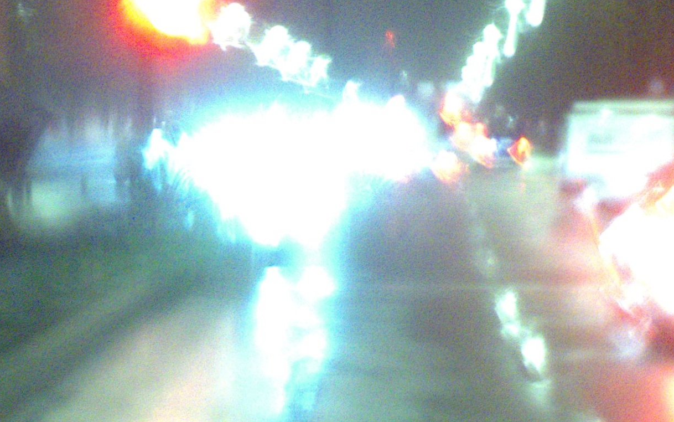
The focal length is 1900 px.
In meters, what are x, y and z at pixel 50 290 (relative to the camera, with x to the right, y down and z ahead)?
(-2.60, 0.71, 17.17)

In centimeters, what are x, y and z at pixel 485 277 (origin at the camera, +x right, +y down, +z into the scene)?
(165, 74, 2112)

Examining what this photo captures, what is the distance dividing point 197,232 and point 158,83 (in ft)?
7.63

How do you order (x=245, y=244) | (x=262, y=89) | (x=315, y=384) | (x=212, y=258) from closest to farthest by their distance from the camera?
(x=315, y=384), (x=212, y=258), (x=245, y=244), (x=262, y=89)

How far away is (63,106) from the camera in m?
17.1

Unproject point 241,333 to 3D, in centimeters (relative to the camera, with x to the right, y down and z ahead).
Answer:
(-73, 93, 1455)

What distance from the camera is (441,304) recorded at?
17086mm

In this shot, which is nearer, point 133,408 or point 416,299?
point 133,408

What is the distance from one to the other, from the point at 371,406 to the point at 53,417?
70.8 inches

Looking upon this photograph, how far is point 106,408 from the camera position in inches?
424

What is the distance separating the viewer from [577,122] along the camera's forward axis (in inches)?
1400

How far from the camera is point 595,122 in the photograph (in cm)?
3542

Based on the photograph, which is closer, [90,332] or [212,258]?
[90,332]

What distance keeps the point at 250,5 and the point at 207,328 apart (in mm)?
45764

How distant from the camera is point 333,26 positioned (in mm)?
56919

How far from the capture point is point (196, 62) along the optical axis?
77.2ft

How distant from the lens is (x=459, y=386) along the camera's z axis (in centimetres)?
1178

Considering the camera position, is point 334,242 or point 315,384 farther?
point 334,242

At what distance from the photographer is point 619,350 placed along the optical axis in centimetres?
1356

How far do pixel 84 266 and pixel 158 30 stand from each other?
5229 millimetres

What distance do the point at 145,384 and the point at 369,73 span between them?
45.4m

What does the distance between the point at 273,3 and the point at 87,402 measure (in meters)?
49.9

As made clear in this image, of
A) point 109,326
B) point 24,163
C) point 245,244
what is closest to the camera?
point 109,326
